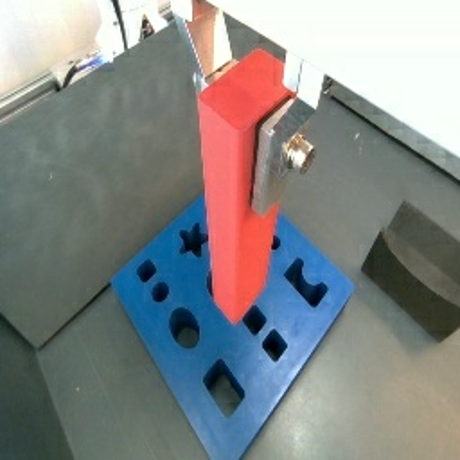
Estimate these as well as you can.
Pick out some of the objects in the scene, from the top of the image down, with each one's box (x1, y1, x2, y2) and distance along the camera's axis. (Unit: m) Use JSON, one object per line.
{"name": "blue shape sorting board", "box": [111, 198, 354, 460], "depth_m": 0.359}
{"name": "black curved block", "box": [361, 203, 460, 340], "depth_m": 0.379}

